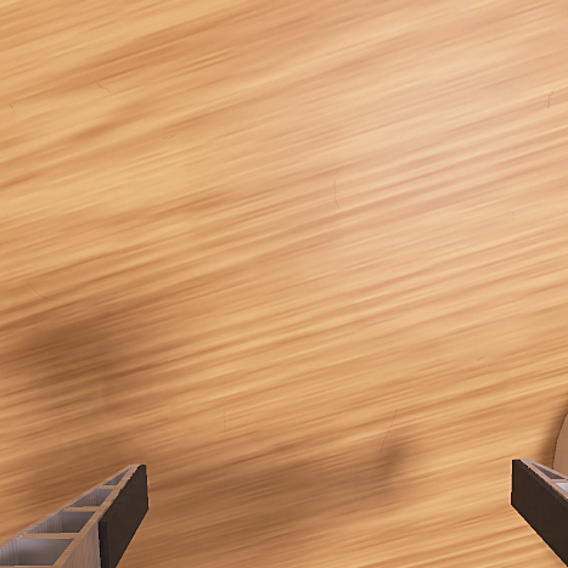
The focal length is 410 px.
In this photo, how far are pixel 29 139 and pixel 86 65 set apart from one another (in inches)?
1.34

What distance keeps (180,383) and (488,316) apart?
0.124 metres

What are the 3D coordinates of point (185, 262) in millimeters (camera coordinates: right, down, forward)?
(-38, -8, 156)

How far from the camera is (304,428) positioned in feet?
0.536

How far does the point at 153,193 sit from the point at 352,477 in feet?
0.451

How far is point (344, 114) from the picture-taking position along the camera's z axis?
0.150 meters

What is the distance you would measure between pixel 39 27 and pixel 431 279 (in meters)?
0.168

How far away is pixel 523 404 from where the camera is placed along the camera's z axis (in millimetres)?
162

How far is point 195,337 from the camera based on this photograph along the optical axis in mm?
160

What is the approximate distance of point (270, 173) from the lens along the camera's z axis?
153 mm

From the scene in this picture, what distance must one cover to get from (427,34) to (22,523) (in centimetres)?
24.9

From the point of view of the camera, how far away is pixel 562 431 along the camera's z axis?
0.161 m

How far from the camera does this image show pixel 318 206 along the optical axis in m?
0.154

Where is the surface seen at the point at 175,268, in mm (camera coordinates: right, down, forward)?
(-42, -6, 157)

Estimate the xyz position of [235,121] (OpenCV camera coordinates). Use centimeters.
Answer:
(-1.8, -5.9, 15.1)

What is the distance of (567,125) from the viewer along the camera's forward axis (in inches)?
5.91

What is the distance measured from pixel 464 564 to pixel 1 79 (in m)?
0.264

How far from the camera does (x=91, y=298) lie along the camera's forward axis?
15.8cm
